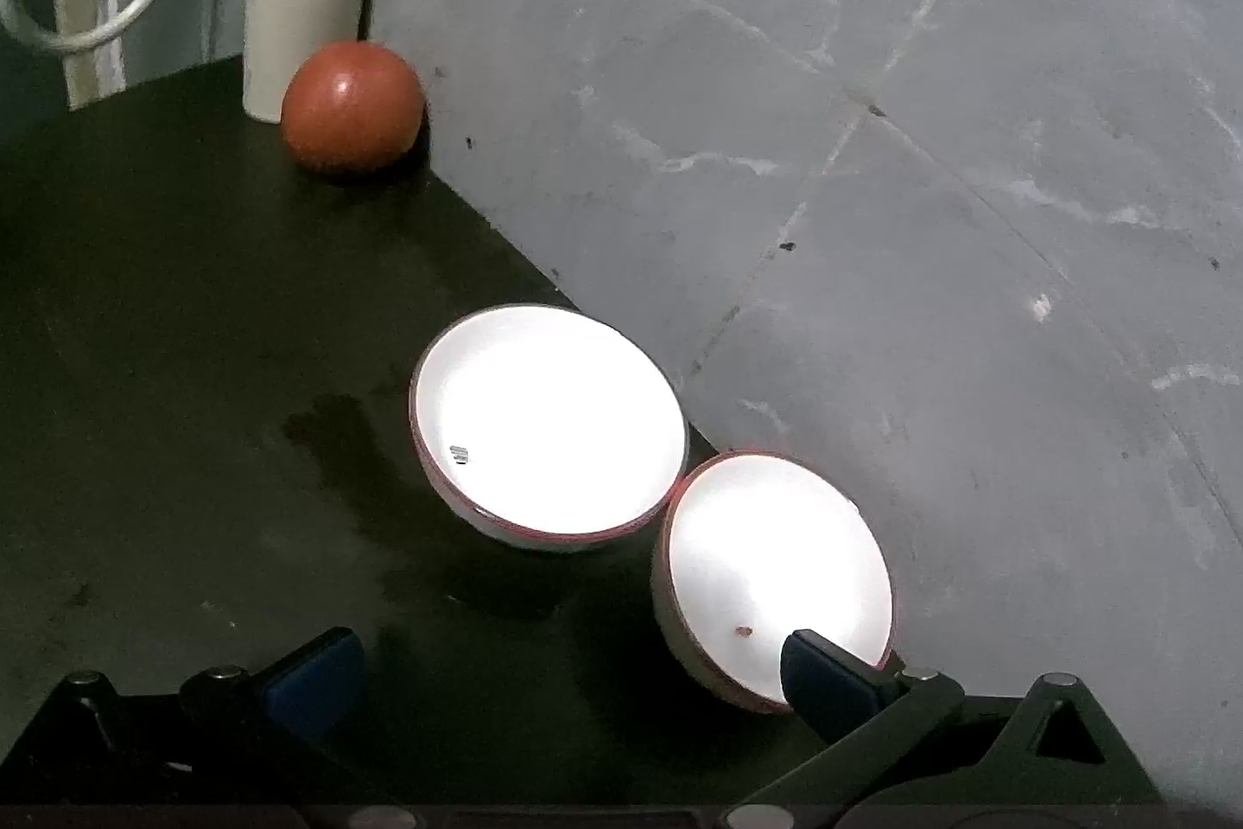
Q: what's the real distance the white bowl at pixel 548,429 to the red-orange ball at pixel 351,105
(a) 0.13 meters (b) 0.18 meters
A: b
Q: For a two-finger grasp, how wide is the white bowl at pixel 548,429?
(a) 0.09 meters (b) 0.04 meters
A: a
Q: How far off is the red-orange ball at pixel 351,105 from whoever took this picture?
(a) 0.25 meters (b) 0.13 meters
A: a
